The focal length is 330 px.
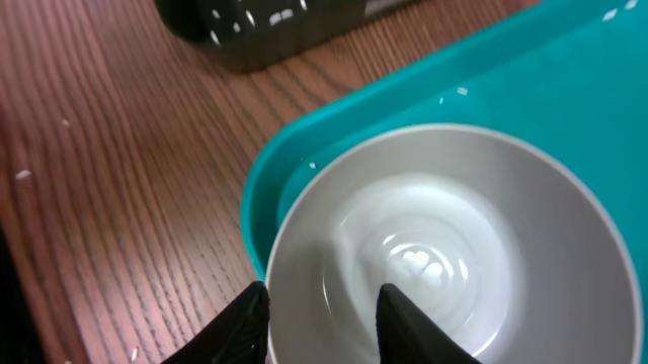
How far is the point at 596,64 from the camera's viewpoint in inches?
6.30

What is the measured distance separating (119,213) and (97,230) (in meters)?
0.014

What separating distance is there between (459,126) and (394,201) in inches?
2.00

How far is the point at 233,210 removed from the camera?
162 millimetres

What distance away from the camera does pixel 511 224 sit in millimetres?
140

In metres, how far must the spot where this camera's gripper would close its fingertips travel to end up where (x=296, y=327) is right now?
0.038

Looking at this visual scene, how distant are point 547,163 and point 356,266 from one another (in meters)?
0.088

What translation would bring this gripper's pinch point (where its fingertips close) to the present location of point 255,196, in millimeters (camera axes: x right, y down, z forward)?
(-29, -28, 50)

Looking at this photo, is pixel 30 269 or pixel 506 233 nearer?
pixel 506 233

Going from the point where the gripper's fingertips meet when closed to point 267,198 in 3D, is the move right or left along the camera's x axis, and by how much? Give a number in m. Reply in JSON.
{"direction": "left", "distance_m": 0.024}

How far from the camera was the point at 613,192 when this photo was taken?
0.153 m

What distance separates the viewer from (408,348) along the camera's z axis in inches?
2.58

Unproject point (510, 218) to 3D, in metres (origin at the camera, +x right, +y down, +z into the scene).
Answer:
(0.080, 0.016, 0.139)

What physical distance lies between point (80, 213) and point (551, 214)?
0.214 meters

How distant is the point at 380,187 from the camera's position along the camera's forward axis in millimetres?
149

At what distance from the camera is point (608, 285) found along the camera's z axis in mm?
111

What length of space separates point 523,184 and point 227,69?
144 millimetres

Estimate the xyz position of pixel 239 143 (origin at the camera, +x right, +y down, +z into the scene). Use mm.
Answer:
(-41, -19, 165)

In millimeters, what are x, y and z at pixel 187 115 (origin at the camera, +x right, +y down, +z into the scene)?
(-68, -33, 168)

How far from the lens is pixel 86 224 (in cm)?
16.5

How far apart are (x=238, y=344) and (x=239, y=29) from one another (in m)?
0.152

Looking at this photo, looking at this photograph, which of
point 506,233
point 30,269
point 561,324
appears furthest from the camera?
point 30,269

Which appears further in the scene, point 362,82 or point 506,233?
point 362,82

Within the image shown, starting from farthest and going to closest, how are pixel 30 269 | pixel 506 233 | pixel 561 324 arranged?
pixel 30 269, pixel 506 233, pixel 561 324

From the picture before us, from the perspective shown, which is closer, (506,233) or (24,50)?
(506,233)

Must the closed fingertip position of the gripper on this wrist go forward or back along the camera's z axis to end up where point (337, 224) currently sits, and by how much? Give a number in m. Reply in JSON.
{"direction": "forward", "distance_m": 0.056}

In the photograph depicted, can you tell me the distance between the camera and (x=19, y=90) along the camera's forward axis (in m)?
0.174
